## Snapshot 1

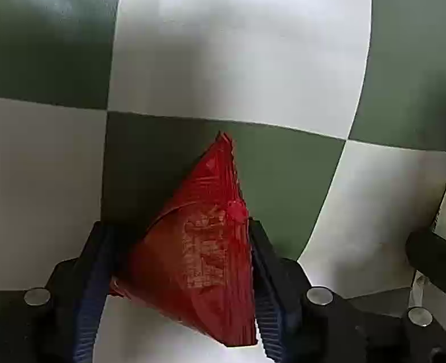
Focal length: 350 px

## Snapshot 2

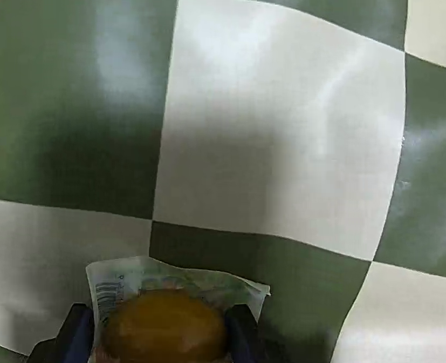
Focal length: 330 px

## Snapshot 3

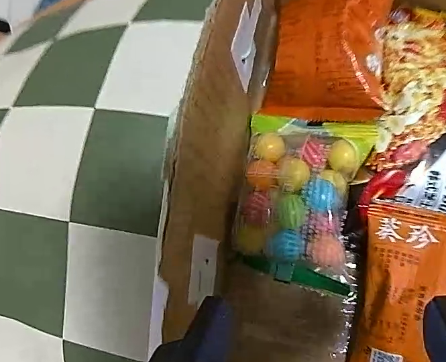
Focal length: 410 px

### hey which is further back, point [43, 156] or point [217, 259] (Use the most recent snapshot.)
Point [43, 156].

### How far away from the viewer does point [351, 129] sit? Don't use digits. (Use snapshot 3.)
Eight inches.

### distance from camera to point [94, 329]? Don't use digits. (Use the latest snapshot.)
Nine inches.

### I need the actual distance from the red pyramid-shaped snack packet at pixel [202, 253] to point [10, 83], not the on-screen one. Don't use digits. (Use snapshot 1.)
Three inches.

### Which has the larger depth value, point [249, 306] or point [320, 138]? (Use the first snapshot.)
Point [320, 138].

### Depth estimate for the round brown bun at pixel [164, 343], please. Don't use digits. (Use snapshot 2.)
Three inches.

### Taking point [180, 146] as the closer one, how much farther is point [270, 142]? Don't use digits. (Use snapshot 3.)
Three inches.

